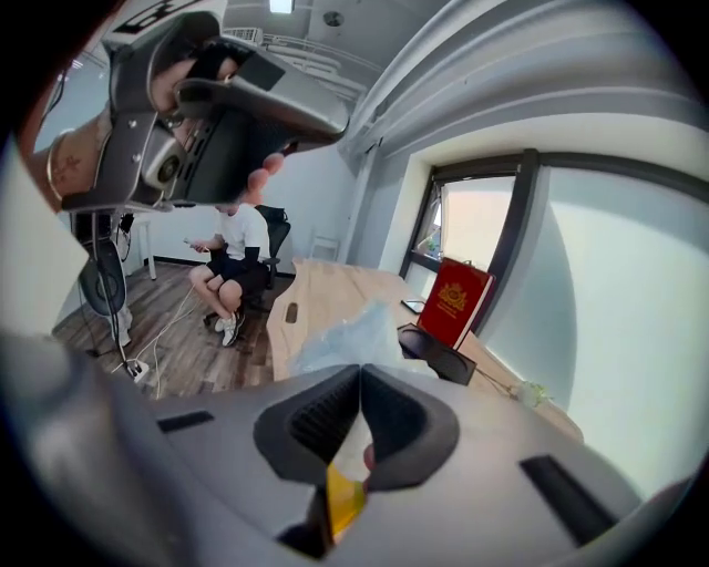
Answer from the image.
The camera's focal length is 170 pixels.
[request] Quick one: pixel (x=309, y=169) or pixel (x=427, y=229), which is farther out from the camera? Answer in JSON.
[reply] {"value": "pixel (x=309, y=169)"}
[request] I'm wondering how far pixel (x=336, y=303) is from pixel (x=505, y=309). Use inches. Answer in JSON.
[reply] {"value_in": 37.3}
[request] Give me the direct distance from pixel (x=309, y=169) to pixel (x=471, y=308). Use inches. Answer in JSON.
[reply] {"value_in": 94.7}
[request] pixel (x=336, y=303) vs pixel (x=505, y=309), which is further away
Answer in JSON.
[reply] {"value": "pixel (x=505, y=309)"}
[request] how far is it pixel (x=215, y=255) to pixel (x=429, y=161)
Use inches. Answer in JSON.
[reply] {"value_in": 79.0}
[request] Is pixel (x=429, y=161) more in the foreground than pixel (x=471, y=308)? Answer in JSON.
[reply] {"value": false}
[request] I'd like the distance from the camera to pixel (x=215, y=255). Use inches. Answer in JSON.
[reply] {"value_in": 42.0}
